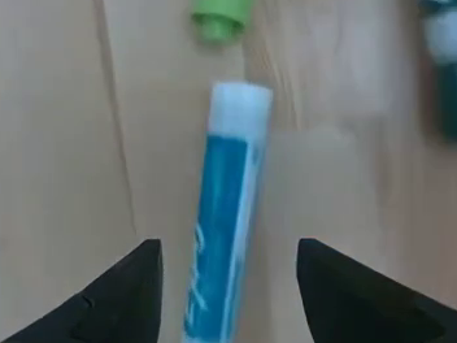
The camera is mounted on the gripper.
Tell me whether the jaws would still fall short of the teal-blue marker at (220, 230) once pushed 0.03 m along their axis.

No.

